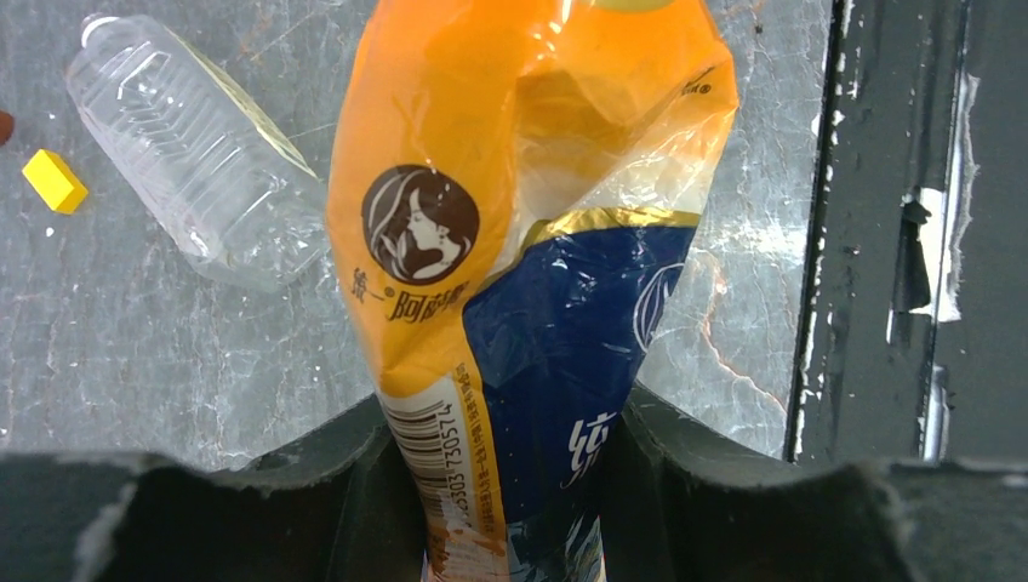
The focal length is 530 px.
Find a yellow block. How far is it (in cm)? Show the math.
Location: (51, 178)
Edges: (34, 156), (75, 207)
Apparent size = sqrt((75 - 34)^2 + (207 - 156)^2) = 65 px
Actual size ≈ 5.2 cm
Depth = focal length * actual size / apparent size = 530 * 5.2 / 65 = 42.4 cm
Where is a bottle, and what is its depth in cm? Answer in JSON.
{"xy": [226, 184], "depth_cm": 28.7}
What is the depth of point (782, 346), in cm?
29.0
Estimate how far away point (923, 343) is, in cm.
27.5
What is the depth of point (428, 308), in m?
0.072
